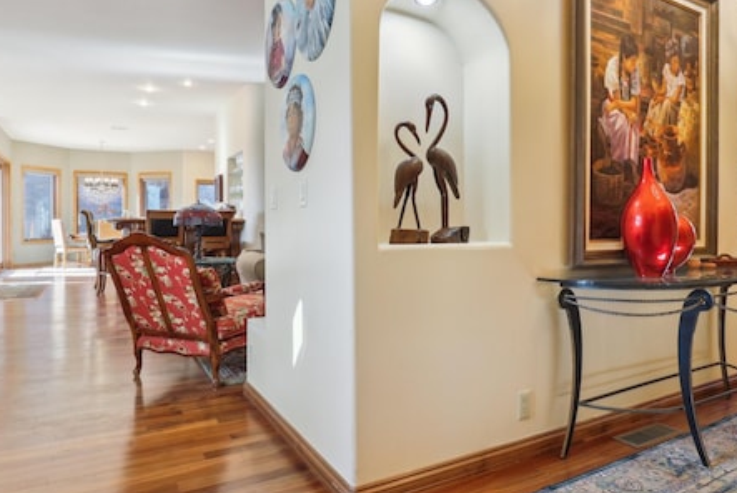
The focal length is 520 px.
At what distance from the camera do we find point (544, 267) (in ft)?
7.55

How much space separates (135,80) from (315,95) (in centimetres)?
608

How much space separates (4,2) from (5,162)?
7.86 metres

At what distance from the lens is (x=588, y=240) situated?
2.40 metres

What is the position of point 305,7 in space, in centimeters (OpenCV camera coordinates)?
(-27, -103, 223)

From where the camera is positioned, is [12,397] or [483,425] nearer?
[483,425]

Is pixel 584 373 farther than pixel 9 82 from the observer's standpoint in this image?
No

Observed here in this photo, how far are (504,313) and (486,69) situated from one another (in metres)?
1.09

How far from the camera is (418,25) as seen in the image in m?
2.41

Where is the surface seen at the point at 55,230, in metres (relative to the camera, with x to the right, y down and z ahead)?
(-6.53, -0.35, 11.34)

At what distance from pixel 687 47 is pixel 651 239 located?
4.48 ft

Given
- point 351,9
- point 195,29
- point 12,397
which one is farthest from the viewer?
point 195,29

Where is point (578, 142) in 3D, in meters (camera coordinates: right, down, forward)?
(0.98, -0.48, 2.33)

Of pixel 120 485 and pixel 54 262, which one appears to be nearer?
pixel 120 485

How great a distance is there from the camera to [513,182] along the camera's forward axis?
220cm

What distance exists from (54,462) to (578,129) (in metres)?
2.77

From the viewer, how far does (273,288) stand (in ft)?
8.94

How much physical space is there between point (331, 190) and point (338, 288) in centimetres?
38

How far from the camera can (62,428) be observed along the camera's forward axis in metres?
2.77

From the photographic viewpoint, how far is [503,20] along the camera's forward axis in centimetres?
215

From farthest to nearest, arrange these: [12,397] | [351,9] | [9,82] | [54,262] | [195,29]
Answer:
[54,262], [9,82], [195,29], [12,397], [351,9]

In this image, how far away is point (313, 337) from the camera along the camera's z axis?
221cm

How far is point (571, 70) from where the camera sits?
233 cm
